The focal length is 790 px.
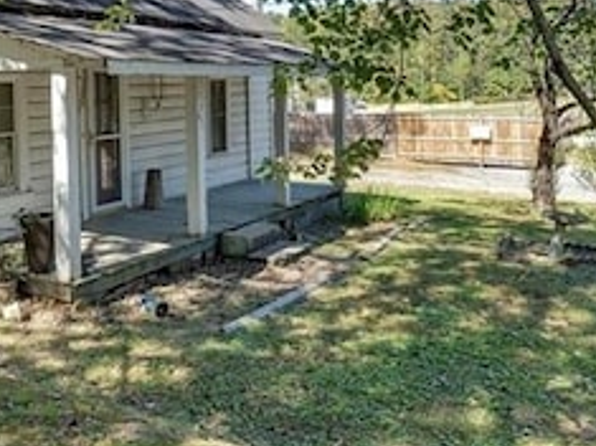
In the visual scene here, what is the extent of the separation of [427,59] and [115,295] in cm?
460

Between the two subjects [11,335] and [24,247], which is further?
[24,247]

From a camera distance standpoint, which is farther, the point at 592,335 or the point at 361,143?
the point at 592,335

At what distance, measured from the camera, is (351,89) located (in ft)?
12.1

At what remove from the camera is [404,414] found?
563 centimetres

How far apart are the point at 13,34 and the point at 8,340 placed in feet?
9.31

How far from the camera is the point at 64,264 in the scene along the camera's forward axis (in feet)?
24.3

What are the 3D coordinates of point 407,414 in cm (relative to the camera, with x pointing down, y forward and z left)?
(120, 563, -64)

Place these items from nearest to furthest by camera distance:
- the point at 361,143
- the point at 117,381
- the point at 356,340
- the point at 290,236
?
the point at 361,143, the point at 117,381, the point at 356,340, the point at 290,236

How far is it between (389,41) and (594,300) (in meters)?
5.72

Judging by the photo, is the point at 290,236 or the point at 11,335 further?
the point at 290,236

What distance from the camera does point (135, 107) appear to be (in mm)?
11189

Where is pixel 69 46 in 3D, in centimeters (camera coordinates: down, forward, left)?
(-163, 698, 211)

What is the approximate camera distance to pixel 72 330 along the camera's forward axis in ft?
22.8

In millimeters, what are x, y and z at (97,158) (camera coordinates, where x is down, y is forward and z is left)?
(-884, 10640, 2778)

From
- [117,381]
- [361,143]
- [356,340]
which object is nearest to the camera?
[361,143]

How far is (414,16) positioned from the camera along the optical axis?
405 cm

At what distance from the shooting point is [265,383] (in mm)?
5968

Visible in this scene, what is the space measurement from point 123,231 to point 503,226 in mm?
6288

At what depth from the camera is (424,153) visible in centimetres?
2433

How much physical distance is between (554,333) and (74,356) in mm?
4193

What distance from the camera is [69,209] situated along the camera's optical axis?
23.7 feet

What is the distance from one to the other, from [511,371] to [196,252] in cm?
394
